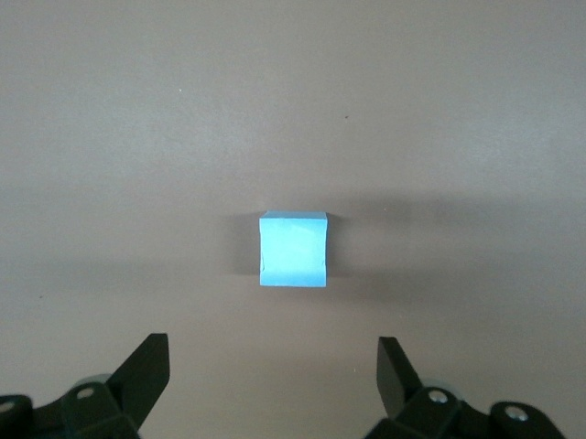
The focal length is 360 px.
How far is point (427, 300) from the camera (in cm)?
37.9
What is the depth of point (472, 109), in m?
0.35
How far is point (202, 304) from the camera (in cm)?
38.2
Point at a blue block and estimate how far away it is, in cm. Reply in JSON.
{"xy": [291, 235], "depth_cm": 31.1}
